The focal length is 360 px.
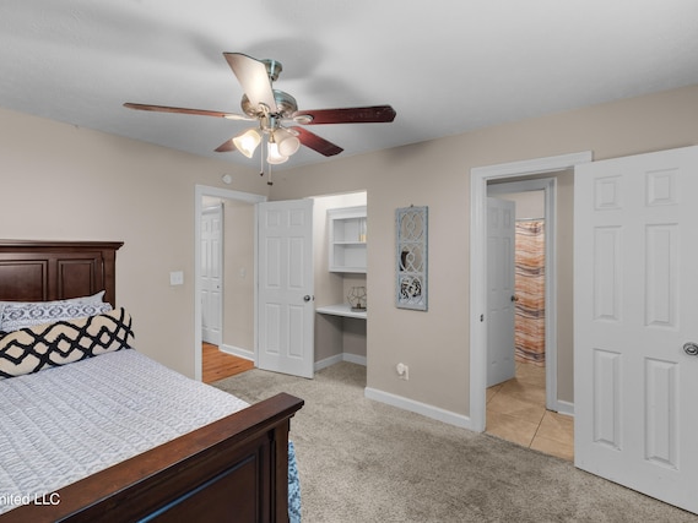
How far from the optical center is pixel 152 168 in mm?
3273

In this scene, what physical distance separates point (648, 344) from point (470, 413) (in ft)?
4.29

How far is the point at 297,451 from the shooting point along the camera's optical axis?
253 centimetres

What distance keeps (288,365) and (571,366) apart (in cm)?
279

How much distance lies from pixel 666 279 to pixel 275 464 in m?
2.29

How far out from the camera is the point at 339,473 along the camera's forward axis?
2296 millimetres

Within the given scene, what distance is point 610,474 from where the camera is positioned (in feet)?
7.40

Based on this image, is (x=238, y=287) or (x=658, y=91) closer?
(x=658, y=91)

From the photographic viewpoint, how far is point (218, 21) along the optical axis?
1.56 meters

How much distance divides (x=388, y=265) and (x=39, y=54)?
8.96 ft

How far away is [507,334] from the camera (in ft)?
13.1

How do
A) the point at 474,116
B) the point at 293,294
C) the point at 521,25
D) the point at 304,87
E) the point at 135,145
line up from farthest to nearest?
the point at 293,294 > the point at 135,145 > the point at 474,116 > the point at 304,87 > the point at 521,25

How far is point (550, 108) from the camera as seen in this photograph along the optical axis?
8.17 ft

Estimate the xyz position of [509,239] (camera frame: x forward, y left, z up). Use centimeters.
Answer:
(401, -176, 24)

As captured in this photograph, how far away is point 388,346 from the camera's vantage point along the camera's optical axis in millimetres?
3427

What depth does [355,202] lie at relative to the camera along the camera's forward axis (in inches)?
185

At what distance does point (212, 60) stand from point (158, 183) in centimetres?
182

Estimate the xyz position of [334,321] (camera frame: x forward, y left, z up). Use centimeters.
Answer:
(465, 19, -77)

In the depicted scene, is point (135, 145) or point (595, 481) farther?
point (135, 145)

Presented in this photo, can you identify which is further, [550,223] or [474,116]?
[550,223]

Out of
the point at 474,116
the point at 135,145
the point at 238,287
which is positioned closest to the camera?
the point at 474,116

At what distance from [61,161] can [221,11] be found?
209 centimetres

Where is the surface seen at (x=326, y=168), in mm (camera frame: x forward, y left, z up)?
(3872, 237, 994)
